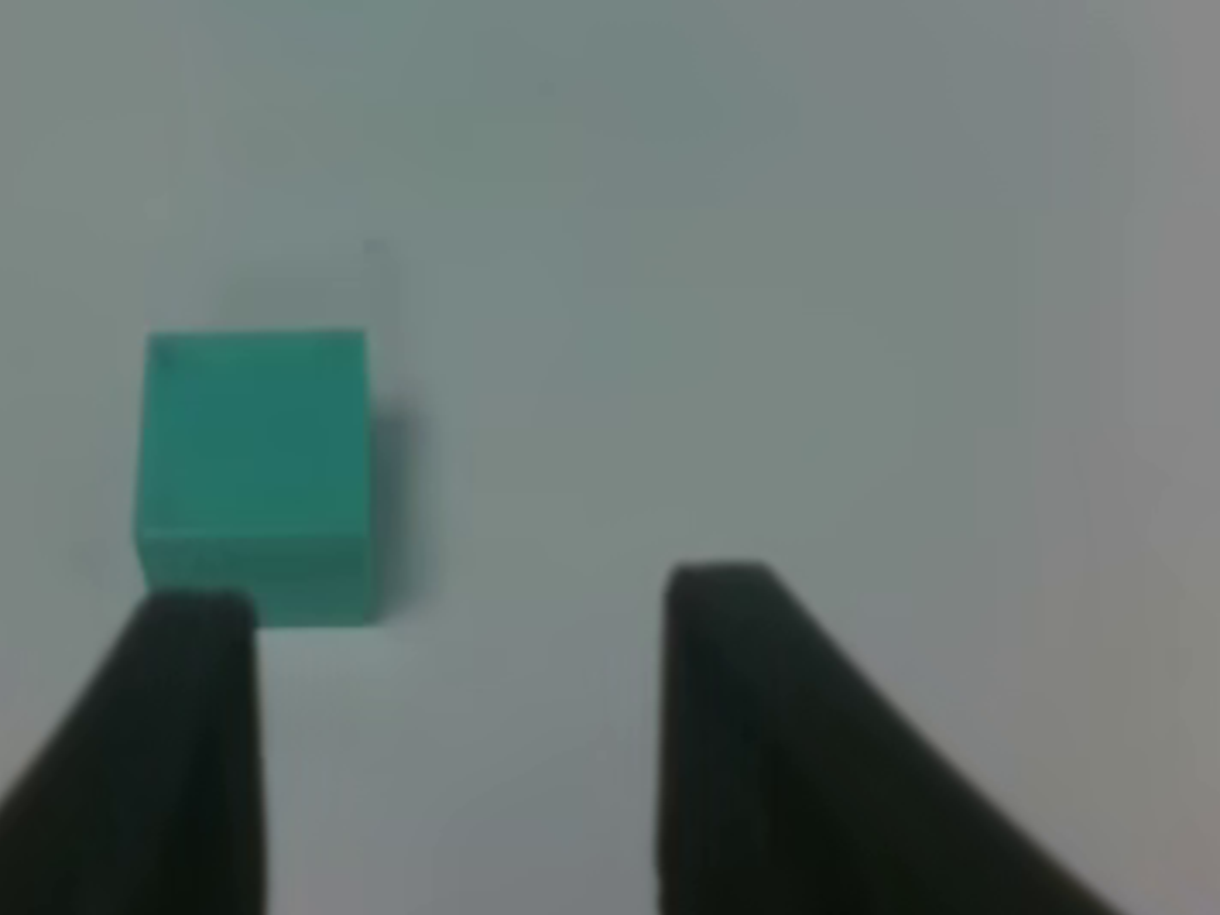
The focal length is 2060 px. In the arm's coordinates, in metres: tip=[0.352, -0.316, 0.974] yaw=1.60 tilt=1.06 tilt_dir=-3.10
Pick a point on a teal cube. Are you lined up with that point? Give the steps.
Teal cube: at (258, 474)
Where the gripper would land if lowered vertically: below the picture
Error right in the picture: about -0.025 m
Error up in the picture: about 0.128 m
Picture right, in the arm's axes = (cos(yaw), sin(yaw)) = (cos(1.60), sin(1.60)) = (-0.029, 1.000)
Picture up, in the arm's axes = (-sin(yaw), cos(yaw)) = (-1.000, -0.029)
Move = error right * picture right + error up * picture up = -0.025 * (-0.029, 1.000) + 0.128 * (-1.000, -0.029) = (-0.127, -0.029) m
New position = tip + move = (0.352, -0.316) + (-0.127, -0.029) = (0.225, -0.345) m
Distance to move = sqrt((-0.127)^2 + (-0.029)^2) = 0.130 m
Lined up (within 0.02 m)? 0.130 >= 0.02, so no
